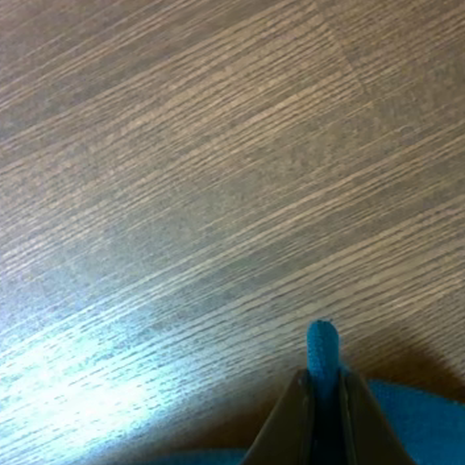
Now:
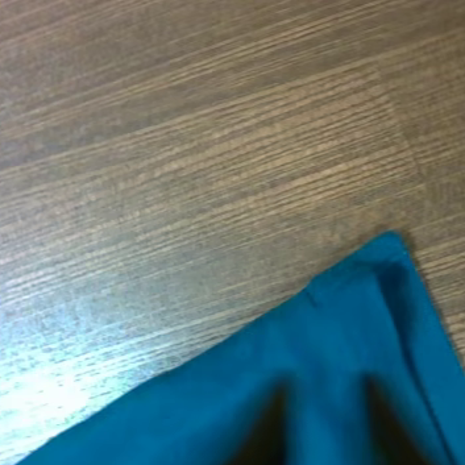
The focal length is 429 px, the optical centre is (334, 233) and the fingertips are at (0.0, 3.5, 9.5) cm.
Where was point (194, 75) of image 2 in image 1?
[142, 33]
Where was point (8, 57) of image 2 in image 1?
out of view
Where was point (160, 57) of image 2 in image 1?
[106, 20]
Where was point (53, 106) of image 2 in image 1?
[14, 83]
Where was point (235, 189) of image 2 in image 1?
[198, 134]
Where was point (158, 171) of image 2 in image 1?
[124, 130]
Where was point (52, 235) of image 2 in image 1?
[36, 205]
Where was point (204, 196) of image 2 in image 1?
[171, 146]
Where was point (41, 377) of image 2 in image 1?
[51, 333]
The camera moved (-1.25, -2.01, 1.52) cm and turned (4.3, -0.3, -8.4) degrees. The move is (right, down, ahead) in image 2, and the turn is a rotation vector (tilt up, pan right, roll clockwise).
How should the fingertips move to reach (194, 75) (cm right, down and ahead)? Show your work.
Match in image 1: (142, 33)
Lens distortion: small
Without the rotation = (142, 33) rotated by (-4.3, 0.3, 8.4) degrees = (179, 47)
Parallax in y = 47 - 75 = -28 px
Pixels from centre = 47 - 233 = -186 px
Depth = (focal length * move down - pixels from centre * move ahead) / parallax = (429 * (-2.01) - (-186) * 1.52) / (-28) = (-862.29 - (-282.72)) / (-28) = -579.57 / (-28) = 20.7 cm
Right of the camera = (x - centre x) * depth / focal length = (194 - 334) * 20.7 / 429 = -6.8 cm
Down from the camera = (y - centre y) * depth / focal length = (75 - 233) * 20.7 / 429 = -7.6 cm
From the fingertips = (right, down, depth) - fingertips = (-6.8, -7.6, 20.7) - (0.0, 3.5, 9.5) = (-6.8, -11.1, 11.2) cm
Between the fingers? no
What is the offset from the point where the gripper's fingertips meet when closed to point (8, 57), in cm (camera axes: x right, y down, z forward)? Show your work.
Match in image 1: out of view, so can't triangulate
Depth by eye ~ 21.5 cm
Right of the camera ~ -16.6 cm
Down from the camera ~ -9.0 cm
From the fingertips = (right, down, depth) - fingertips = (-16.6, -9.0, 21.5) - (0.0, 3.5, 9.5) = (-16.6, -12.5, 12.0) cm
Between the fingers? no
